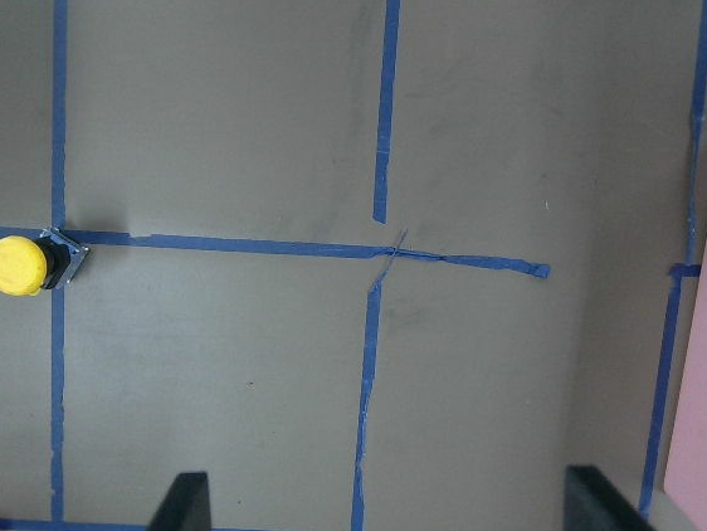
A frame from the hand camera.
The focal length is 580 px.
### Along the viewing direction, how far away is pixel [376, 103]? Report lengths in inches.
17.2in

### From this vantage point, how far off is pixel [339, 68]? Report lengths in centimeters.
43.2cm

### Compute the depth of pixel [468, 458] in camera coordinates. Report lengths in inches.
18.6in

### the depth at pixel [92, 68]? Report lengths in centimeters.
42.4cm

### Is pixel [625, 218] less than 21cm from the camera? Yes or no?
No

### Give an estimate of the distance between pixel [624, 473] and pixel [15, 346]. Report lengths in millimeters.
496mm

